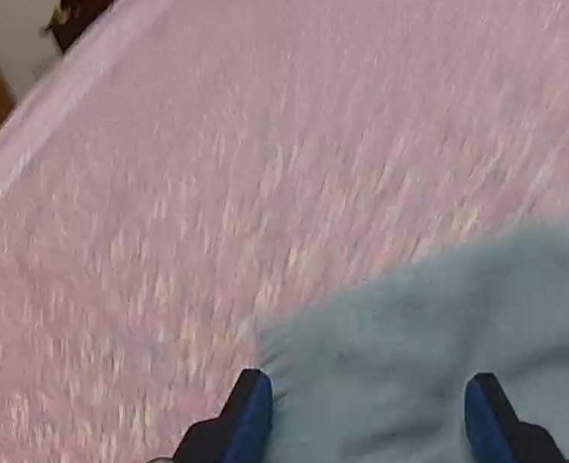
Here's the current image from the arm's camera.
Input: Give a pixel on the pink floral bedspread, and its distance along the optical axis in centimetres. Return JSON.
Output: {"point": [248, 140], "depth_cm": 28}
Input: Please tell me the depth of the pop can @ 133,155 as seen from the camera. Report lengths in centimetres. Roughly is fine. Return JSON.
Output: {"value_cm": null}
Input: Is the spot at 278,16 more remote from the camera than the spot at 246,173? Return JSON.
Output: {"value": true}
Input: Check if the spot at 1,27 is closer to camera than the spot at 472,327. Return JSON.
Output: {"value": false}
